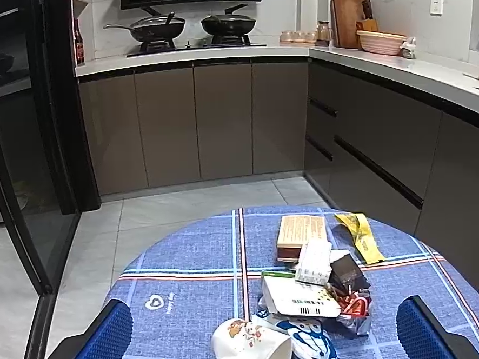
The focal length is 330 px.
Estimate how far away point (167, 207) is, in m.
1.771
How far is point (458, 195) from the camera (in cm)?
85.3
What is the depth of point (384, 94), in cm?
112.7
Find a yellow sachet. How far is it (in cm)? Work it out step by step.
Position in the image: (357, 223)
Edges: (348, 213), (380, 261)
Span in the image = √((380 − 348)² + (261 − 213)²) = 58 px
Physical span ≈ 9.7 cm
Distance = focal length × physical span ÷ span in the image = 330 × 9.7 ÷ 58 = 55.2 cm
